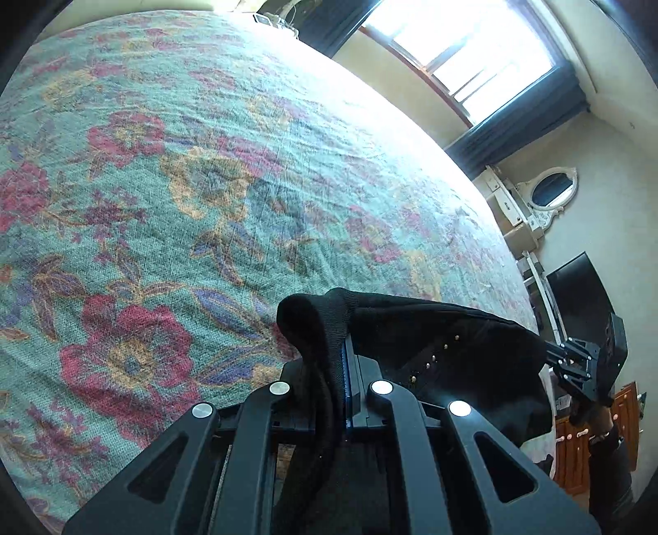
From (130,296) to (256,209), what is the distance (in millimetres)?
110

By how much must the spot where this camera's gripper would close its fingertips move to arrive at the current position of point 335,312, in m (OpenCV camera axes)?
(0.003, -0.019, -0.026)

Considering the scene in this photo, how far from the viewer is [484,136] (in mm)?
2263

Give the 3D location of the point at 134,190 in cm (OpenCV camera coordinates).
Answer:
(-12.5, -5.4, 11.9)

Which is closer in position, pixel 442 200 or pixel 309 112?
pixel 309 112

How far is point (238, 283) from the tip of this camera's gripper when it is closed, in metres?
0.062

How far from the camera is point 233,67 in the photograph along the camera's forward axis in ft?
0.907

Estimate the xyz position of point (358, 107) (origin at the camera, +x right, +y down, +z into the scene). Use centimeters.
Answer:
(7.5, -43.6, 55.0)

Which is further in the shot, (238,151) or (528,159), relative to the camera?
(528,159)

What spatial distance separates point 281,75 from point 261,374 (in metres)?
0.505

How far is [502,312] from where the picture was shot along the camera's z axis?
19.36 inches

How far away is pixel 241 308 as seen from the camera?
0.135m

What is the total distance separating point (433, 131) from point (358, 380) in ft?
10.842

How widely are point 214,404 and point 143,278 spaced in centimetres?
7.3

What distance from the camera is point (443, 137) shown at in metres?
2.575

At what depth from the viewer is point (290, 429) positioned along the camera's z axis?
6.6 centimetres

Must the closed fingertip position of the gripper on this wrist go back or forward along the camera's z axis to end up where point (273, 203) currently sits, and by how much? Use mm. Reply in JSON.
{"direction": "forward", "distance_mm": 61}

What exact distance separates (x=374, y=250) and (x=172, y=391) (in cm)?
21.0

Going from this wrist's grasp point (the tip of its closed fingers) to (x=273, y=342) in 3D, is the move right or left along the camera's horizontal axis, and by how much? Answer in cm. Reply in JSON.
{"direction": "left", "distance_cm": 3.2}

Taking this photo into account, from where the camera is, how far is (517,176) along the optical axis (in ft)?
8.010

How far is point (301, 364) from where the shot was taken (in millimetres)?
95

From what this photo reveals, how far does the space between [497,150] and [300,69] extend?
10.031 feet

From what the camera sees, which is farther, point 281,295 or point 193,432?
point 281,295

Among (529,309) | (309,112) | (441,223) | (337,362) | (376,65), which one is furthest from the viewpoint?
(376,65)

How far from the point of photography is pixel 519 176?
242.0 cm

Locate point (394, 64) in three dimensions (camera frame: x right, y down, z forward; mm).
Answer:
(718, -2319, 1985)

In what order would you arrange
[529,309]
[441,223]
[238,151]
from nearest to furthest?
[238,151] < [441,223] < [529,309]
